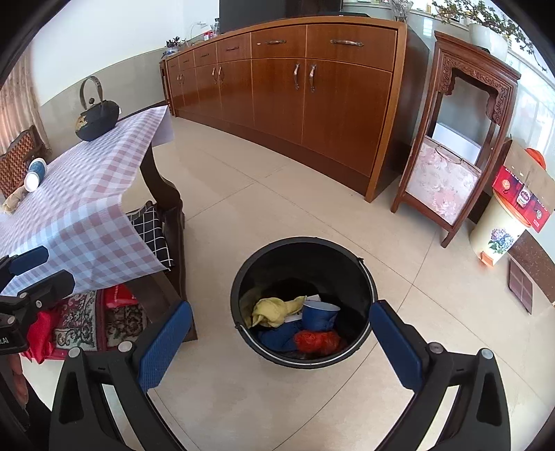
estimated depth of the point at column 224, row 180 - 973 mm
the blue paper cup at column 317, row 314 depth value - 415 mm
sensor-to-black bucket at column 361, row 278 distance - 362 mm
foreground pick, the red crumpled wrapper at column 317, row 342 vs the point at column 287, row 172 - the red crumpled wrapper at column 317, row 342
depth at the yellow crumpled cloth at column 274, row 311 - 424 mm
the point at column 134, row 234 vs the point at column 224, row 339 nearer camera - the point at column 134, row 234
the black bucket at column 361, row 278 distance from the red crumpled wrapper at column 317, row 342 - 155 mm
